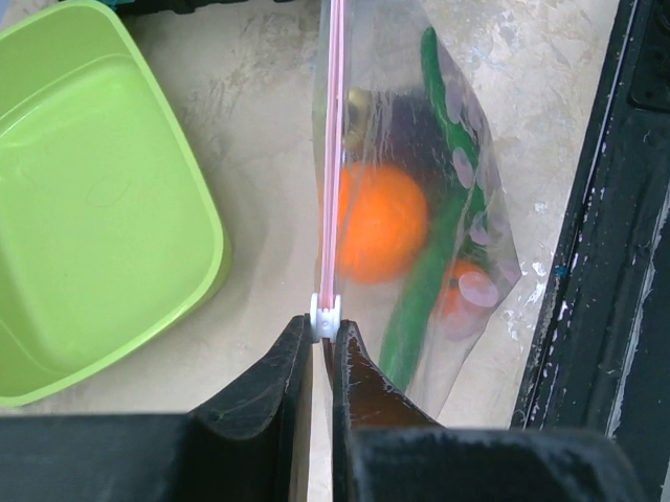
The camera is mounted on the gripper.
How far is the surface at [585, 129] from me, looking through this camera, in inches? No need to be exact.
17
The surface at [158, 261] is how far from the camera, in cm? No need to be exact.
48
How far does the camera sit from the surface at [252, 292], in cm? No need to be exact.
46
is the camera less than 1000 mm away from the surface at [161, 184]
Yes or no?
Yes
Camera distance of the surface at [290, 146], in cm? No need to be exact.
48
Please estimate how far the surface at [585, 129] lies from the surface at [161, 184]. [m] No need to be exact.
0.44
